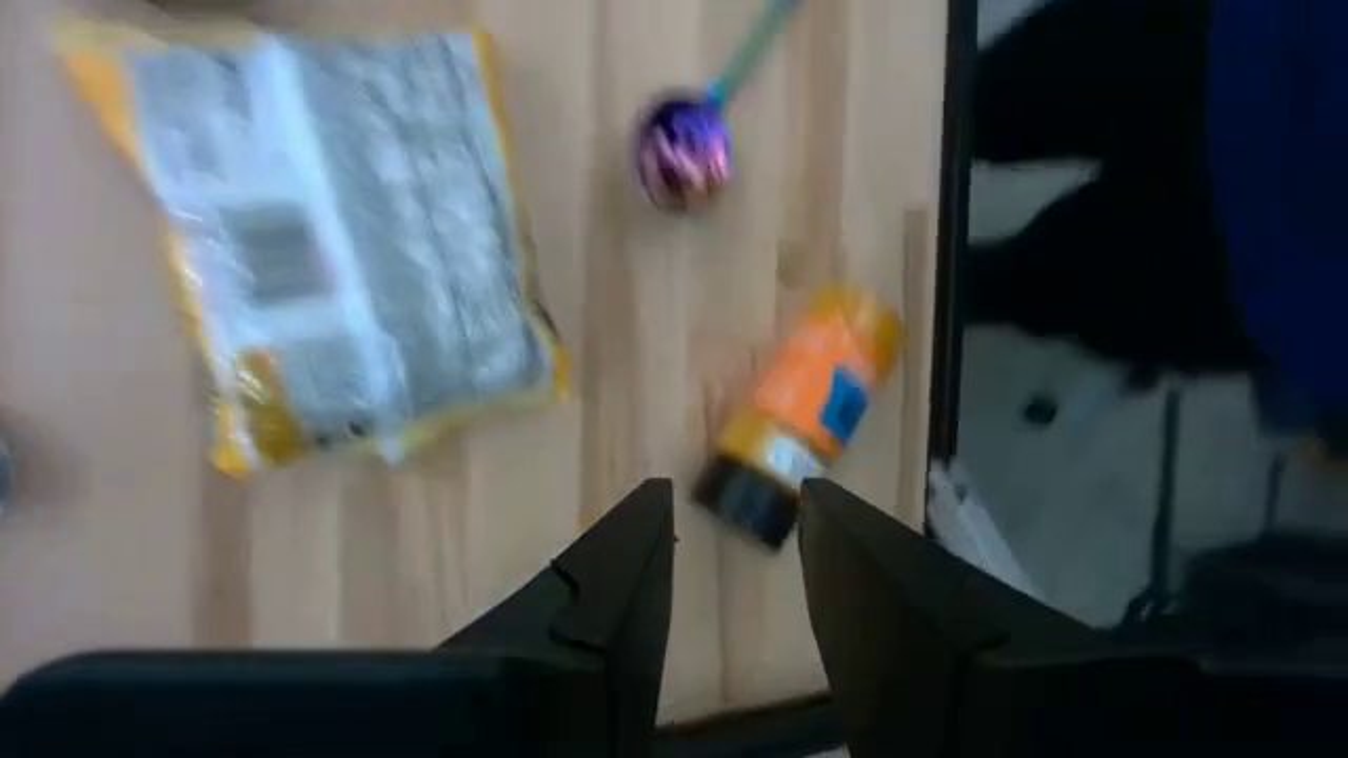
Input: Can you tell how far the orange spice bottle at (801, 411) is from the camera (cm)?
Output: About 26.8cm
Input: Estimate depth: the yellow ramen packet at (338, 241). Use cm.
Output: About 20.1cm
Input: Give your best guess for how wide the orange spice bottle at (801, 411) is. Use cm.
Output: About 4.5cm
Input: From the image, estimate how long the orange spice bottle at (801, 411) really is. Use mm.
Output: About 111mm
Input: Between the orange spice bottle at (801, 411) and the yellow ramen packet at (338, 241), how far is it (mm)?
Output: About 172mm
